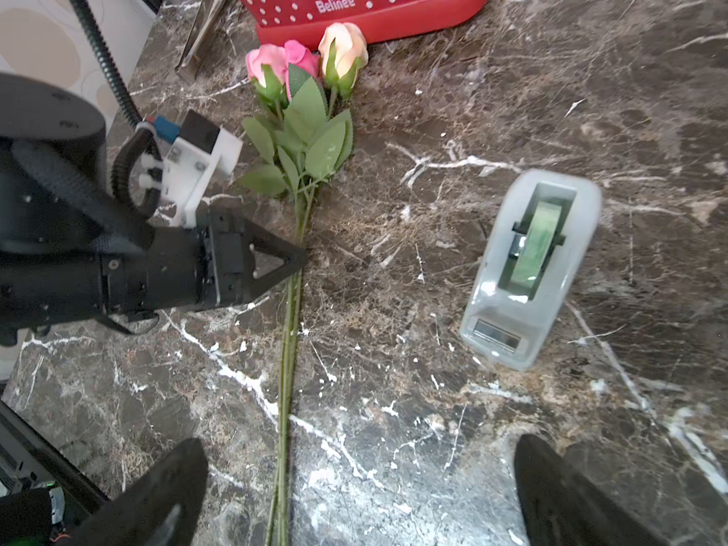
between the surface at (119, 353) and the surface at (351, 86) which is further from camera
The surface at (119, 353).
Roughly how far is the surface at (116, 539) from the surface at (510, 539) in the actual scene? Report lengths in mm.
229 mm.
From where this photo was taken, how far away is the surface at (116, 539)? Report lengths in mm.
61 mm.
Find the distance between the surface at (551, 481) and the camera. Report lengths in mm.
78 mm.
